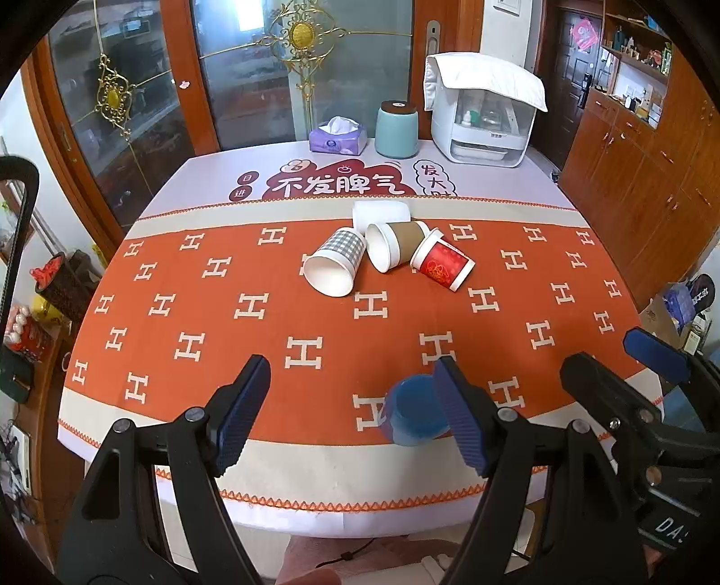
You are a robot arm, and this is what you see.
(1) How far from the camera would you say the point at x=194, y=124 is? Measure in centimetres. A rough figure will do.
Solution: 67cm.
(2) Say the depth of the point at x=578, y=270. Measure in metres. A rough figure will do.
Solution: 0.43m.
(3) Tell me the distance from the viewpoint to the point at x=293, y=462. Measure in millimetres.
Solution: 267mm.
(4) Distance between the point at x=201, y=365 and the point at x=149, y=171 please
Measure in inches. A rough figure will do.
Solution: 63in.
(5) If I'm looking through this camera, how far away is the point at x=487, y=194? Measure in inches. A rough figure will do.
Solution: 23in.
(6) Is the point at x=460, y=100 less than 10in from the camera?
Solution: No.
